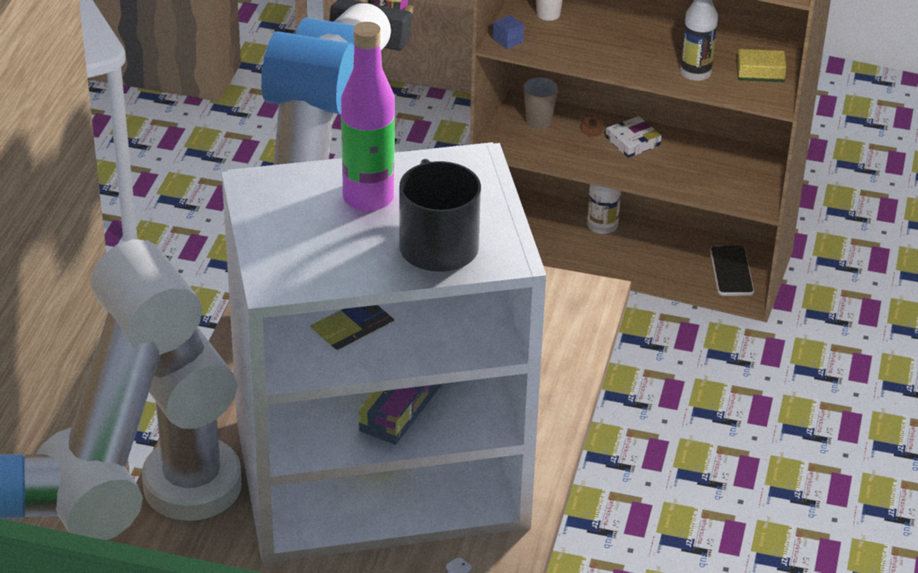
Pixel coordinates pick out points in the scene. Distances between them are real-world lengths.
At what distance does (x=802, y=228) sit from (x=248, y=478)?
7.090 feet

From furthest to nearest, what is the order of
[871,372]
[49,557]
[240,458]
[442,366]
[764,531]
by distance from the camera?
1. [871,372]
2. [764,531]
3. [240,458]
4. [442,366]
5. [49,557]

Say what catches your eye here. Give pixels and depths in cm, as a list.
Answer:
- card [351,324]: 261.1 cm
- mug [439,215]: 243.3 cm

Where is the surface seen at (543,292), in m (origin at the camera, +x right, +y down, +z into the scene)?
(0.095, 0.007, 2.499)

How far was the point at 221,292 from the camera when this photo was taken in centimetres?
446.8

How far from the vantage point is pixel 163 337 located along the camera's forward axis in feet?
8.335

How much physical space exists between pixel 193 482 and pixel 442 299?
1.283ft

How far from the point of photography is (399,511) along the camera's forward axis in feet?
9.011

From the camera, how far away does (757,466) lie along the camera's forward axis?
4.123 meters

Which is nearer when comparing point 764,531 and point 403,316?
point 403,316

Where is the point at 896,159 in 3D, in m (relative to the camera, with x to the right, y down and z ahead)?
(0.953, -0.278, 4.853)

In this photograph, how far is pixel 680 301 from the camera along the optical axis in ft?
14.675

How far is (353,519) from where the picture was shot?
8.969 ft

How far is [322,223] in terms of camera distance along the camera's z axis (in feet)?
8.350

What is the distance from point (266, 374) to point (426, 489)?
330 millimetres

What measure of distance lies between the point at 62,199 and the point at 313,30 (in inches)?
17.81

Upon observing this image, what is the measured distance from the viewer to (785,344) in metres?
4.384

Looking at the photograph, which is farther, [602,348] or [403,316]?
[602,348]
